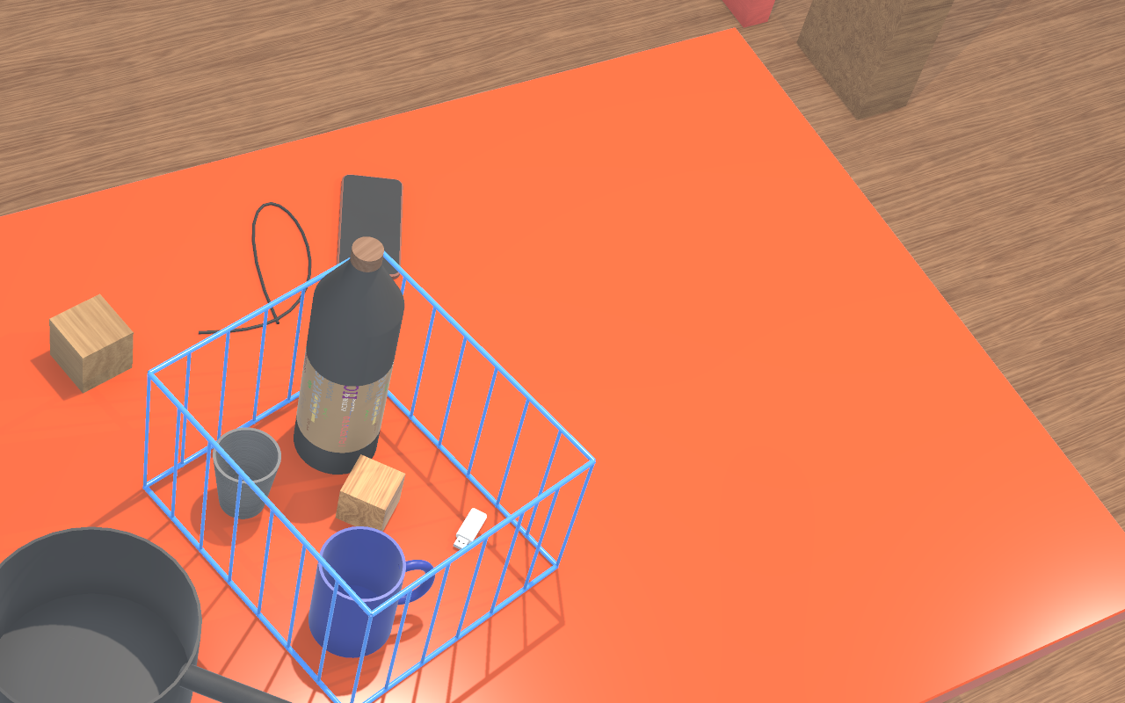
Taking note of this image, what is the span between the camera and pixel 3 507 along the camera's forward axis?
1.96 m

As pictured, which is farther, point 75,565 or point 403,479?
point 403,479

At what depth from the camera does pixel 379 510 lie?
1.98m

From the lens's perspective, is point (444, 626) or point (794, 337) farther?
point (794, 337)

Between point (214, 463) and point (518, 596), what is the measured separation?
333 millimetres

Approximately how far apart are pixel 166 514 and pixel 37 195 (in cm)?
142.3

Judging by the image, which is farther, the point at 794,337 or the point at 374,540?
the point at 794,337

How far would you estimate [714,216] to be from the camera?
238.1 centimetres

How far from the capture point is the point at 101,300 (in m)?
2.06

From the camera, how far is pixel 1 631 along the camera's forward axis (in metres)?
1.86

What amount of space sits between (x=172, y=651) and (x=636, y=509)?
0.51 metres

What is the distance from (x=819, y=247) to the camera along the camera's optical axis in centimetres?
238.3

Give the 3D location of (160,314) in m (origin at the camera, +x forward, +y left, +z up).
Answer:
(2.138, 0.434, 0.040)

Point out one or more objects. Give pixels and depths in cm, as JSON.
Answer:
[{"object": "mug", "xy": [369, 578], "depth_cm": 196.0}]

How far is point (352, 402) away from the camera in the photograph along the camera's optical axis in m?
1.96

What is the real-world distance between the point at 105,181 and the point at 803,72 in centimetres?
134.3

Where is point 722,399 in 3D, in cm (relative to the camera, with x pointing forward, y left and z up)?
(221.2, -17.8, -5.3)

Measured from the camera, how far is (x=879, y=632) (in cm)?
206.2
